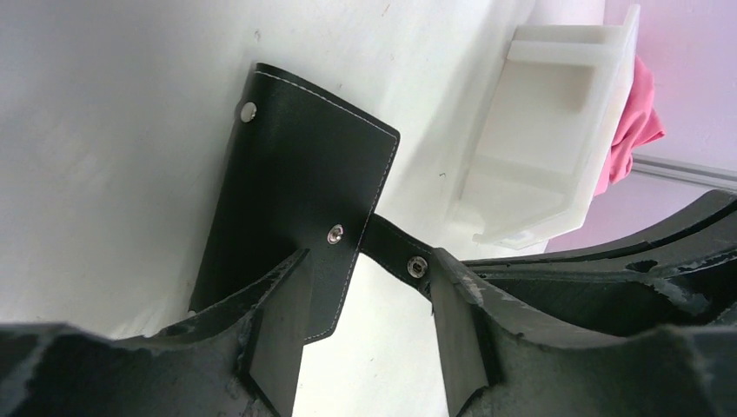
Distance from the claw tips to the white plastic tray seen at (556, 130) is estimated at 184 mm.
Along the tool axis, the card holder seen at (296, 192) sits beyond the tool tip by 12 mm.
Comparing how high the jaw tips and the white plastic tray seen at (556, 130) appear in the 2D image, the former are lower.
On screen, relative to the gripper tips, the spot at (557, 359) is lower.
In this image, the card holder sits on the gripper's left.
